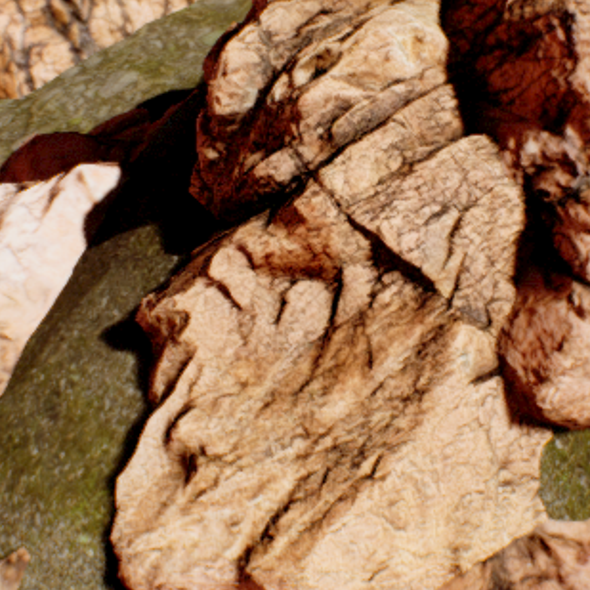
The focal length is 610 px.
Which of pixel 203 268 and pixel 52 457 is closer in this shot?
pixel 203 268

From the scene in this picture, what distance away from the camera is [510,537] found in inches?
234

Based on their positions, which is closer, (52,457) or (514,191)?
(514,191)

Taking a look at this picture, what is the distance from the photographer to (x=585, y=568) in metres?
5.63

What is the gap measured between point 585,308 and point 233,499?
3.72 m

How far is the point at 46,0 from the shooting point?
61.1ft

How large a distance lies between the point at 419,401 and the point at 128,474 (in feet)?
9.93

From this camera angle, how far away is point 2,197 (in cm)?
938

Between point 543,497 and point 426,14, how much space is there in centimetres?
500

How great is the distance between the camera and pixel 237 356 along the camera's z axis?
656 centimetres

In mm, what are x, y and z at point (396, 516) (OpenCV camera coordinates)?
(948, 1960, 5812)

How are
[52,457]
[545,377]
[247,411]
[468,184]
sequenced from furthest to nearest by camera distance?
[52,457], [247,411], [468,184], [545,377]

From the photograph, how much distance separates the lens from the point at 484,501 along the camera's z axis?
591 centimetres

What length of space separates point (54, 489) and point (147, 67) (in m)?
14.9

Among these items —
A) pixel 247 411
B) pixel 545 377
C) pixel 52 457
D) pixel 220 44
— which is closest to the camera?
pixel 545 377

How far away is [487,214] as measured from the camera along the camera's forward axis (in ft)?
19.3

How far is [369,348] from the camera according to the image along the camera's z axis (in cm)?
612

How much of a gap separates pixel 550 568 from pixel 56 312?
21.4ft

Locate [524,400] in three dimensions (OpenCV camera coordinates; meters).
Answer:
(2.16, 0.94, 5.73)

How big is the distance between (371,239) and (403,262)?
1.32 ft

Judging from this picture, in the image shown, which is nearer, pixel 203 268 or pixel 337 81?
pixel 337 81

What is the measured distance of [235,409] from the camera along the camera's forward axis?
642cm

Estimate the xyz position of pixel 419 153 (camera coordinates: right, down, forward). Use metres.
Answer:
(1.26, -1.43, 5.89)
